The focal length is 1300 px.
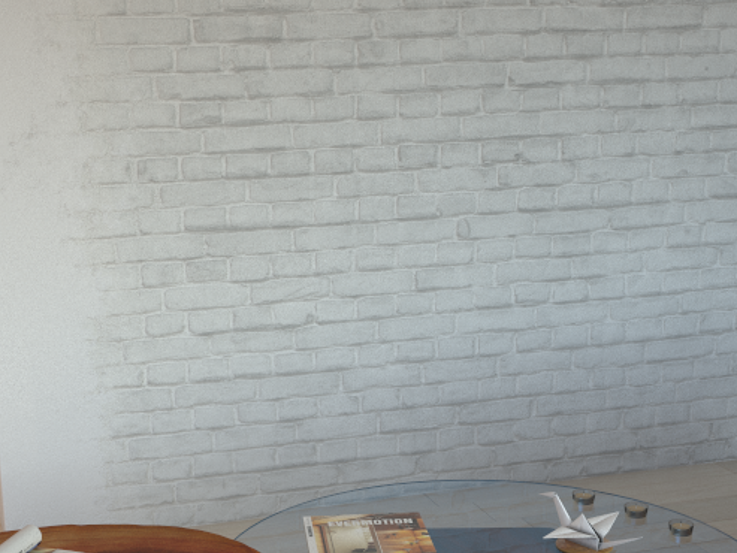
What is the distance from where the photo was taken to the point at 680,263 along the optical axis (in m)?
4.28

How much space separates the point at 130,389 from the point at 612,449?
1615mm

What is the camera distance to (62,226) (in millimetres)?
3597

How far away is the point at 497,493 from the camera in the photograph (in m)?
2.94

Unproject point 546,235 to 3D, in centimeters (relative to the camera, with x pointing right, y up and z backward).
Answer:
(54, 12, -410)

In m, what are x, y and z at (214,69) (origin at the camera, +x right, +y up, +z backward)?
(-0.43, 0.57, -3.67)

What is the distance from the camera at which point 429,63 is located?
3.89m

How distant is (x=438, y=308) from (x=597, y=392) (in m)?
0.64

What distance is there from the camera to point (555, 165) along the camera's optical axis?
4.07 metres

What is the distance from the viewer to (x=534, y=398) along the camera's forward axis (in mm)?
4187

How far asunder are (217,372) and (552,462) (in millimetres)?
1171

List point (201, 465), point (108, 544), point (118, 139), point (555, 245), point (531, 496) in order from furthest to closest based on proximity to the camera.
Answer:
1. point (555, 245)
2. point (201, 465)
3. point (118, 139)
4. point (531, 496)
5. point (108, 544)

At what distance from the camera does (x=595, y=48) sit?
13.3 ft

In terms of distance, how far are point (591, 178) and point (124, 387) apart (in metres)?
1.56

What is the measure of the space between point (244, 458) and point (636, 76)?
1.65 meters

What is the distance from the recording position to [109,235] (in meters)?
3.65

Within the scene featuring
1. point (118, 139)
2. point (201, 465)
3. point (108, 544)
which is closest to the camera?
point (108, 544)

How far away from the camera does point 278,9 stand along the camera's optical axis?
3.71 metres

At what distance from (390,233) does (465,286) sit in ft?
0.98

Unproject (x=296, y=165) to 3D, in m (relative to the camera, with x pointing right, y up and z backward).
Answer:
(-0.21, 0.32, -3.80)

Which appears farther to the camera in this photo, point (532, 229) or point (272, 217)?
point (532, 229)

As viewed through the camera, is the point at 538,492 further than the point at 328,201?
No

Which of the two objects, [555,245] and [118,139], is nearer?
[118,139]
